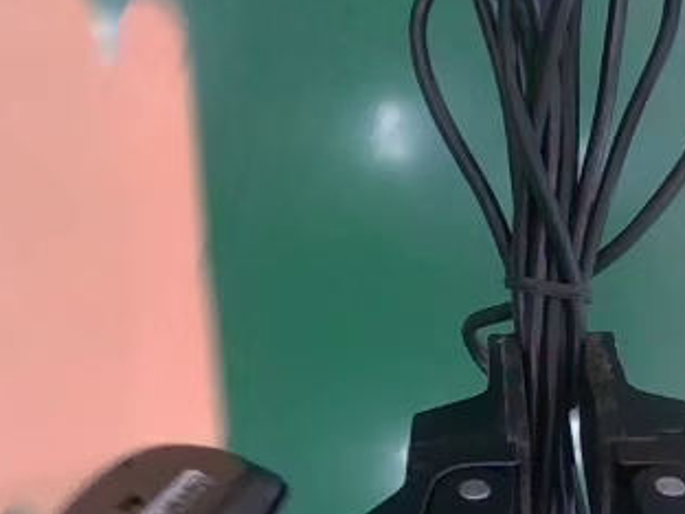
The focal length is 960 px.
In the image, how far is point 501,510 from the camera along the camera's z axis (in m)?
0.107

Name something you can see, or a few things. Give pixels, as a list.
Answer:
- bunched cord (574,84)

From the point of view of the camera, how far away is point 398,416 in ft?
2.504

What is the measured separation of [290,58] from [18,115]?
0.259 meters

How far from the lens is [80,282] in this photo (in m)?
0.539

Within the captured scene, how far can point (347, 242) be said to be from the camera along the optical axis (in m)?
0.747

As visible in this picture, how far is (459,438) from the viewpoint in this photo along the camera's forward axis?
125 millimetres

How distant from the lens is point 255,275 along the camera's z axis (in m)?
0.665

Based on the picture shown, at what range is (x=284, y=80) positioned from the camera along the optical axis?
2.395 feet

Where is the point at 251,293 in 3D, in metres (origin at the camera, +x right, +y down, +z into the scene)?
(-0.058, 0.026, 0.660)

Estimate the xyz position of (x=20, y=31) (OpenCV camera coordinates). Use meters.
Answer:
(-0.160, -0.113, 0.535)

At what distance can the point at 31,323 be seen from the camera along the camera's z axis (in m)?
0.517

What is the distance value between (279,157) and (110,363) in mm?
222
